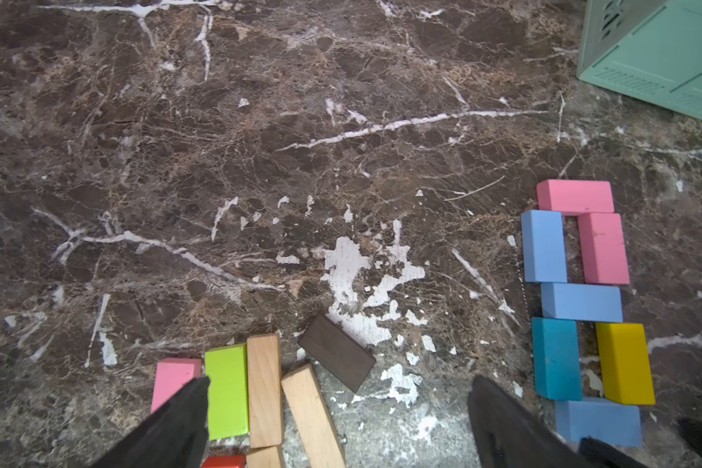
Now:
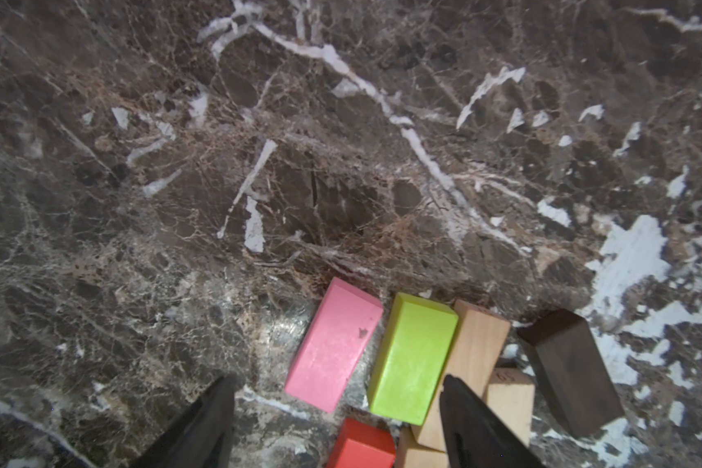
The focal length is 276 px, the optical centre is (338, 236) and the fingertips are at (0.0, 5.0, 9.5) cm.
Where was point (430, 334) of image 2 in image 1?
[229, 366]
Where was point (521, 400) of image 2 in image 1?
[305, 382]
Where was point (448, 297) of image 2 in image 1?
[246, 337]
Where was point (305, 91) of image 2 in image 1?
[119, 259]
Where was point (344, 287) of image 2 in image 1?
[166, 361]
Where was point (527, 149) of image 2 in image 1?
[256, 233]
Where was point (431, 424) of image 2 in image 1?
[254, 429]
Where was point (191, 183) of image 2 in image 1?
[61, 340]
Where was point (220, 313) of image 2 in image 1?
[98, 419]
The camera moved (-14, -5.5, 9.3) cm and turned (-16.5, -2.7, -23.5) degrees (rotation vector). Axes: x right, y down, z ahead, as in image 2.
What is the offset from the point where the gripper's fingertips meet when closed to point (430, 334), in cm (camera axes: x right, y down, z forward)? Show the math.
In image 1: (229, 366)
Lens distortion: small
Corrected for the turn = (229, 366) rotated by (16.5, 2.7, 23.5) degrees = (226, 233)
Parallax in x = 226 - 430 = -204 px
Pixels from centre = 226 - 338 = -112 px
Depth = (focal length · move right - pixels from centre · move ahead) / parallax = (276 · (-14) - (-112) · 9.3) / (-204) = (-3864 - (-1041.6)) / (-204) = -2822.4 / (-204) = 13.8 cm
Right of the camera ≈ 4.6 cm
Down from the camera ≈ 4.6 cm
Offset = (right, down, depth) - fingertips = (4.6, 4.6, 13.8) - (0.0, 5.0, 9.5) = (4.6, -0.4, 4.3) cm
Would closing now pinch that exact spot? no
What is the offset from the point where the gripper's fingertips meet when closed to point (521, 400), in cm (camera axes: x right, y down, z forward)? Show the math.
In image 1: (305, 382)
Lens distortion: small
Corrected for the turn = (305, 382) rotated by (16.5, 2.7, 23.5) degrees = (285, 273)
Parallax in x = 285 - 521 = -236 px
Pixels from centre = 285 - 338 = -53 px
Depth = (focal length · move right - pixels from centre · move ahead) / parallax = (276 · (-14) - (-53) · 9.3) / (-236) = (-3864 - (-492.9)) / (-236) = -3371.1 / (-236) = 14.3 cm
Right of the camera ≈ 9.6 cm
Down from the camera ≈ 8.0 cm
Offset = (right, down, depth) - fingertips = (9.6, 8.0, 14.3) - (0.0, 5.0, 9.5) = (9.6, 3.0, 4.8) cm
Would closing now pinch that exact spot? no
